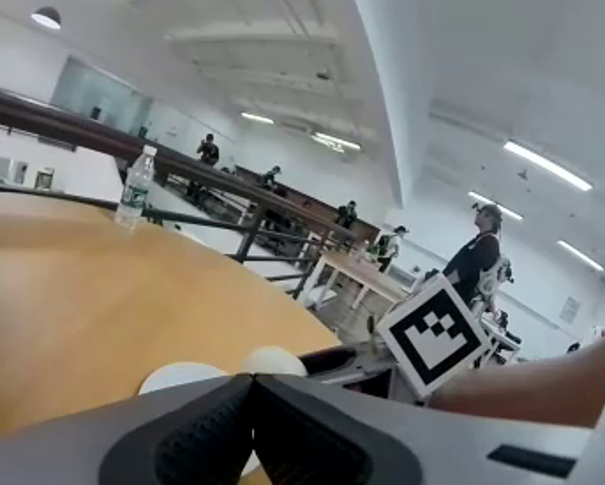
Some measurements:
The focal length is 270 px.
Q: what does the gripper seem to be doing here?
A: reaching toward a white, rounded object on the table
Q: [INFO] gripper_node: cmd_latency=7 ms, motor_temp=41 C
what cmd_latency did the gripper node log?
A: 7 ms
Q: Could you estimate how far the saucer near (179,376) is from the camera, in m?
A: 0.27 m.
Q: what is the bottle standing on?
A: the wooden table
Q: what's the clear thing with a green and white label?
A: a plastic bottle
